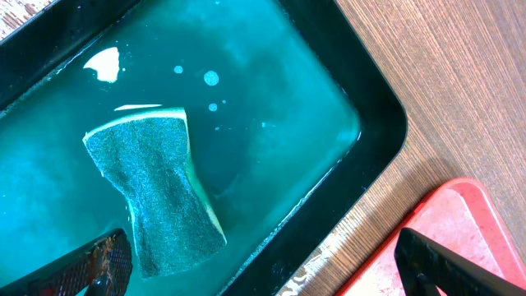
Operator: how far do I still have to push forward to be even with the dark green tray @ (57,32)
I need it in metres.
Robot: 0.071m
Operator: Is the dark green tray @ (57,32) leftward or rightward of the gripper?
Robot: left
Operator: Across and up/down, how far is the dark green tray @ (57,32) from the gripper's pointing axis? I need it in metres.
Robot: left 0.101m, up 0.066m
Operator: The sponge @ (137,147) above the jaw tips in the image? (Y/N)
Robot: Y
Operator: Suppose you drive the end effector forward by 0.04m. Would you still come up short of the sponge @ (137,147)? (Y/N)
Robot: Y
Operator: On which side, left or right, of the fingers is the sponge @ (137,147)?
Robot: left
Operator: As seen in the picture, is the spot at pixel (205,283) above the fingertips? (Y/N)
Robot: N
